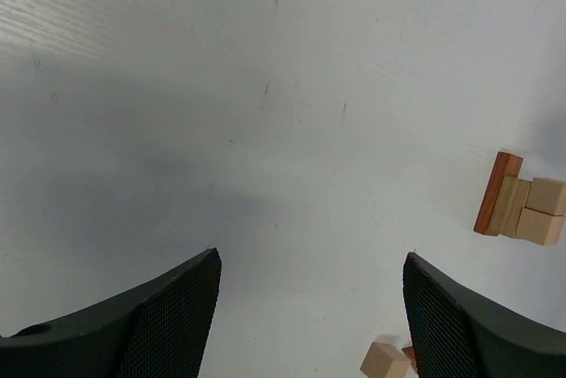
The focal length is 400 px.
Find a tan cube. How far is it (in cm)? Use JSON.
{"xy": [385, 365], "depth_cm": 36.6}
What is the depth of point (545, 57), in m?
0.421
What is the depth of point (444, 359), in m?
0.097
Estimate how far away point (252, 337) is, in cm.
29.6
